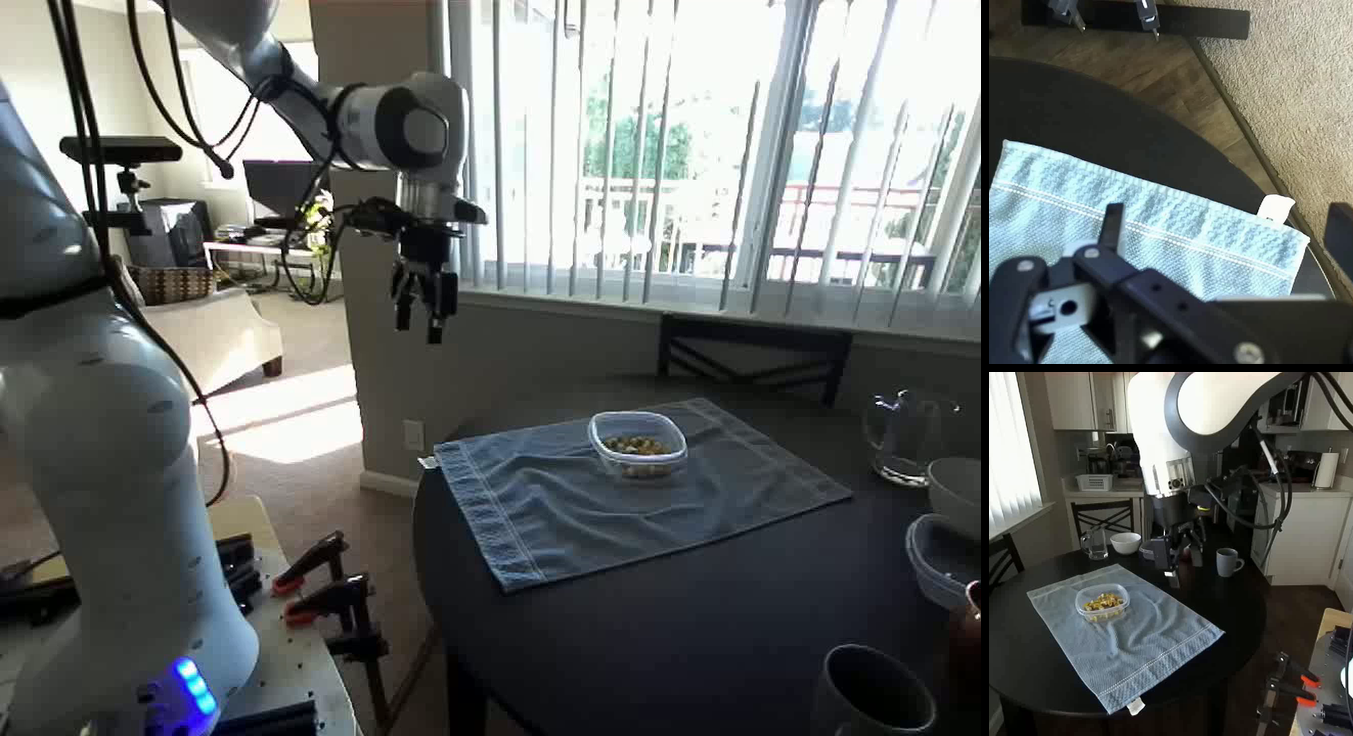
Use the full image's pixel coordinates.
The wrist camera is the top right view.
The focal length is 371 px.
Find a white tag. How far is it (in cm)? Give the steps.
Location: (1275, 208)
Endpoints: (1262, 202), (1289, 213)
Size in the image = √((1289 − 1262)² + (213 − 202)²) = 29 px
Actual size ≈ 3.8 cm
Distance = focal length × actual size / size in the image = 371 × 3.8 / 29 = 48.6 cm
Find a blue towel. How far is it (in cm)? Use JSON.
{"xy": [1036, 217], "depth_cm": 47.2}
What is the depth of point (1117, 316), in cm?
9.6
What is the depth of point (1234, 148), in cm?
121.8
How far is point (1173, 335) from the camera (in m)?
0.078
